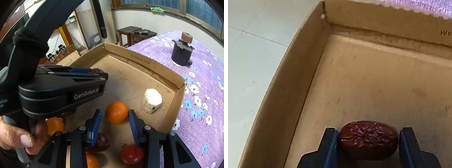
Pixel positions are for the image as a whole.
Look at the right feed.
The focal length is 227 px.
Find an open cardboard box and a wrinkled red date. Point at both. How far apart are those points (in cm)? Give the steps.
Open cardboard box: at (415, 25), depth: about 14.4 cm
Wrinkled red date: at (367, 139), depth: about 11.1 cm
Offset in the image plane: about 7.2 cm
Depth offset = 14.4 - 11.1 = 3.3 cm
Total distance = sqrt(offset in the image plane^2 + depth offset^2) = sqrt(7.2^2 + 3.3^2) = 7.9 cm
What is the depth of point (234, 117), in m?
0.932
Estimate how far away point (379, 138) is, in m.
0.111
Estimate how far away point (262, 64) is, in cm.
107.3
